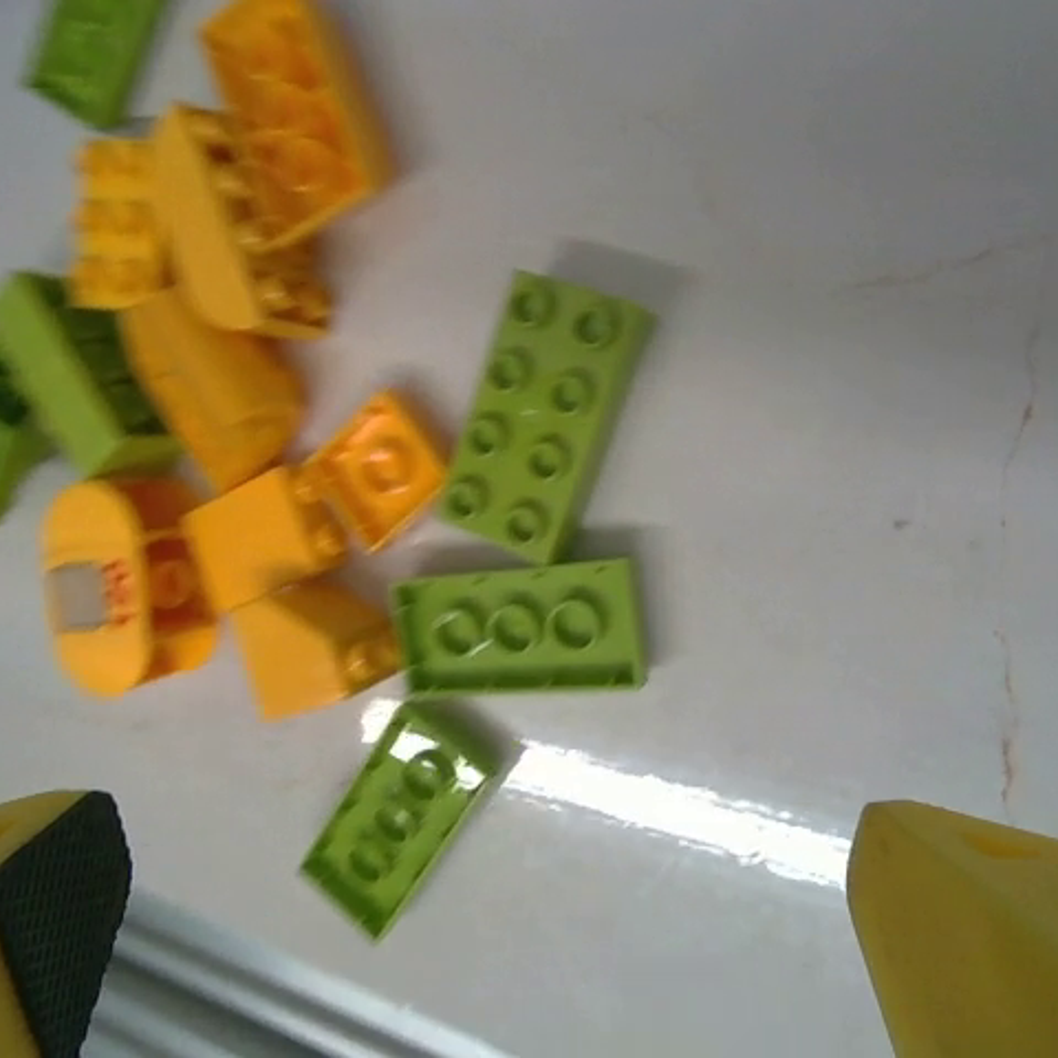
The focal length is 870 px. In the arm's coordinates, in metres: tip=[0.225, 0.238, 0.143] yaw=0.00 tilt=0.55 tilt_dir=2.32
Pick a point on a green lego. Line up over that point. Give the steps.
Green lego: pixel (567, 347)
Spot straight below the gripper: (687, 631)
Offset right in the image ≈ -0.026 m
Offset up in the image ≈ 0.068 m
Image right, in the arm's axes = (cos(yaw), sin(yaw)) = (cos(0.00), sin(0.00)) = (1.000, 0.000)
Image up, in the arm's axes = (-sin(yaw), cos(yaw)) = (0.000, 1.000)
Move = offset right · image right + offset up · image up = -0.026 · (1.000, 0.000) + 0.068 · (0.000, 1.000) = (-0.026, 0.068) m
Target = tip + move = (0.225, 0.238) + (-0.026, 0.068) = (0.199, 0.306) m
Distance to move = √((-0.026)² + 0.068²) = 0.073 m
Lined up before the move (within 0.02 m)? 0.073 ≥ 0.02, so no
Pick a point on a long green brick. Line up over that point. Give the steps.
Long green brick: pixel (428, 770)
Spot straight below the gripper: (687, 631)
Offset right in the image ≈ -0.068 m
Offset up in the image ≈ -0.042 m
Image right, in the arm's axes = (cos(yaw), sin(yaw)) = (cos(0.00), sin(0.00)) = (1.000, 0.000)
Image up, in the arm's axes = (-sin(yaw), cos(yaw)) = (0.000, 1.000)
Move = offset right · image right + offset up · image up = -0.068 · (1.000, 0.000) + (-0.042) · (0.000, 1.000) = (-0.068, -0.042) m
Target = tip + move = (0.225, 0.238) + (-0.068, -0.042) = (0.157, 0.196) m
Distance to move = √((-0.068)² + (-0.042)²) = 0.080 m
Lined up before the move (within 0.02 m)? 0.080 ≥ 0.02, so no
